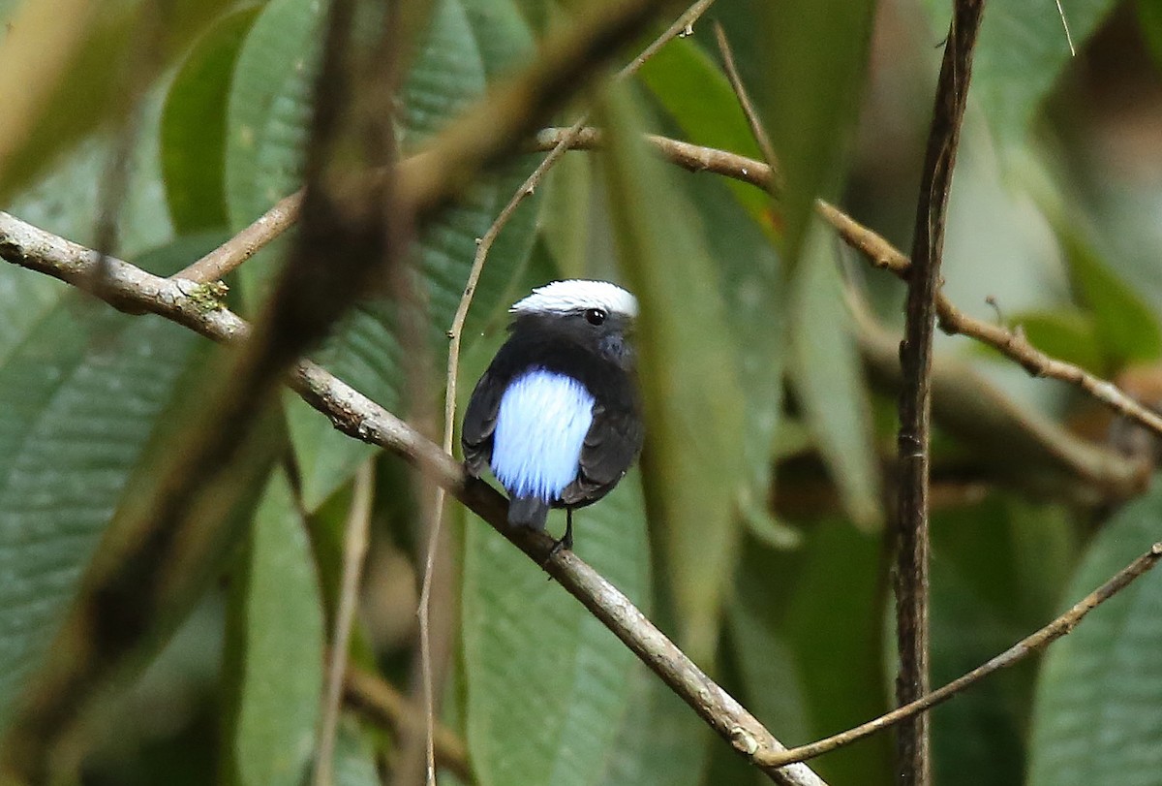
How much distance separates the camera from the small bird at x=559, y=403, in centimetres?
Seen from the camera, the small bird at x=559, y=403 lies at a depth of 47.0 centimetres.
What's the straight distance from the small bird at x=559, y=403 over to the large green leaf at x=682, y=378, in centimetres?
As the crow flies, the small bird at x=559, y=403 to the large green leaf at x=682, y=378 is 19.6 centimetres.
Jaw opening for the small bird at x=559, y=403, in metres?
The width across the small bird at x=559, y=403 works out to 0.035 metres.
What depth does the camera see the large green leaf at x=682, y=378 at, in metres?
Relative to the camera, the large green leaf at x=682, y=378 sits at a depth of 0.275 metres.
